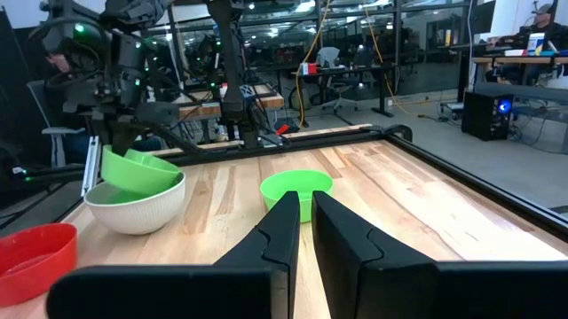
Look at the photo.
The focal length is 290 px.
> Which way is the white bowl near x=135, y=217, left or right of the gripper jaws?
Should be left.
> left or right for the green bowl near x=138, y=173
Left, I think.
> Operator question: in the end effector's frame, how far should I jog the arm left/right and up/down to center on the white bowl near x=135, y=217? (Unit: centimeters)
Move the gripper 23.2 centimeters left and 17.2 centimeters down.
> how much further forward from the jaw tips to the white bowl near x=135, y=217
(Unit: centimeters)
Estimated 27.1 centimeters.
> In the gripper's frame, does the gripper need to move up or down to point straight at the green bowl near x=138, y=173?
For pointing at the green bowl near x=138, y=173, the required vertical shift in the gripper's frame is down.
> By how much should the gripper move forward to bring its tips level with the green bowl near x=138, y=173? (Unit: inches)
About 12.3 inches, forward only.
